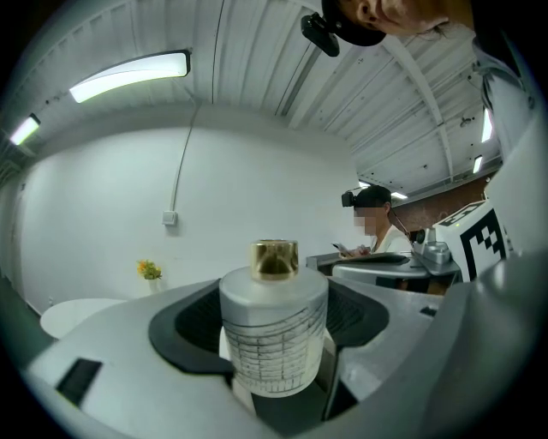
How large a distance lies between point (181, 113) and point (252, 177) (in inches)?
39.68

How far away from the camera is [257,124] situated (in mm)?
1150

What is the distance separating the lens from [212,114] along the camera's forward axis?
100.2cm

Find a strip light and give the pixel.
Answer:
[129,76]

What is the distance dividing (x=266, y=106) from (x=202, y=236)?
1.489m

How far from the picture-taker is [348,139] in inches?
67.54

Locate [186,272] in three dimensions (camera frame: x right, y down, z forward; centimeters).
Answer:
(-57.7, 35.2, 72.0)

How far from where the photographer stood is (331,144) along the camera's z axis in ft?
4.965

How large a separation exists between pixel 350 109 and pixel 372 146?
1006mm

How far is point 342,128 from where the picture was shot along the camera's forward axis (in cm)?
151.0

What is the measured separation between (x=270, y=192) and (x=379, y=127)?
2.026m

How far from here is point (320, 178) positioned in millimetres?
1283

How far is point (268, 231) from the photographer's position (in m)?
0.973

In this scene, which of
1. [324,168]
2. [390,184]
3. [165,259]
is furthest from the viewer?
[390,184]

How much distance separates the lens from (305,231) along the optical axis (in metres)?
1.086

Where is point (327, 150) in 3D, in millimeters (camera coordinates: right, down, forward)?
(669, -857, 1445)

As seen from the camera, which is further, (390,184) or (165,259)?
(390,184)
